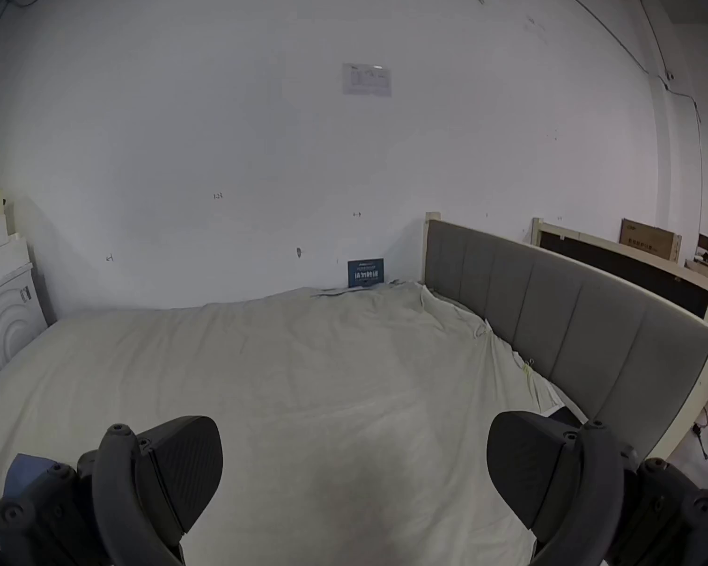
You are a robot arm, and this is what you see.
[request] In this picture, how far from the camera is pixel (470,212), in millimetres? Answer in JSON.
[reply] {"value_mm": 1312}
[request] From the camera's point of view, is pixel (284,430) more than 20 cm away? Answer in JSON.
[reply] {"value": true}
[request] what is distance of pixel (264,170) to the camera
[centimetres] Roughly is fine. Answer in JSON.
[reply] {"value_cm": 103}
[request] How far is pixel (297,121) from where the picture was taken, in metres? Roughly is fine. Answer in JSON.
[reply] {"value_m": 0.99}
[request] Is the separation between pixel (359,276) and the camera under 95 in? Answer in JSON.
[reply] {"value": true}
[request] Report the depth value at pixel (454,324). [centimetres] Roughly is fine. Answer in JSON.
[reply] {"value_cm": 81}
